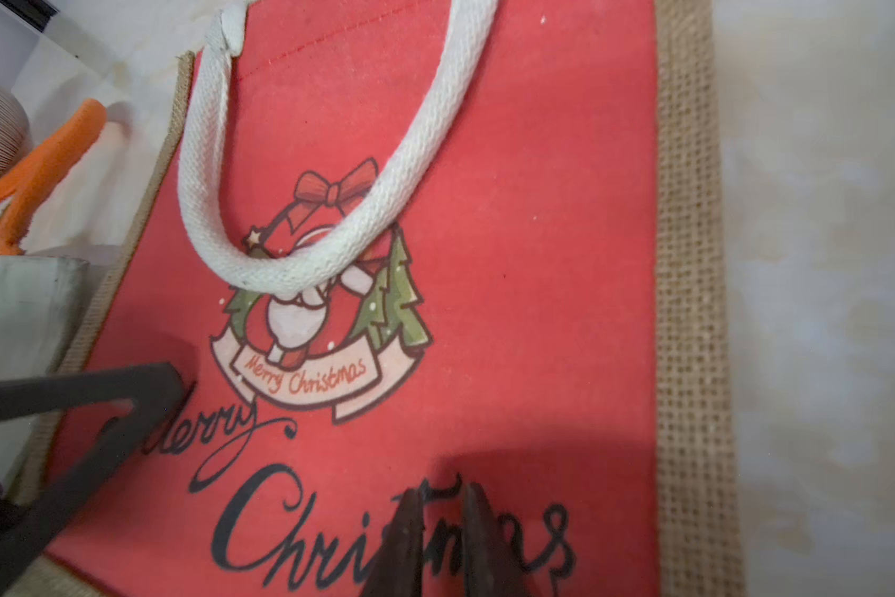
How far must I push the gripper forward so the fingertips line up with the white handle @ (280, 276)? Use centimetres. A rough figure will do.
Estimated 6 centimetres.
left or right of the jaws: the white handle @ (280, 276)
That's left.
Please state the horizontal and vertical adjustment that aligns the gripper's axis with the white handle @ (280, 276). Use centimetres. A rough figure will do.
Shift 6 centimetres left and 4 centimetres up.
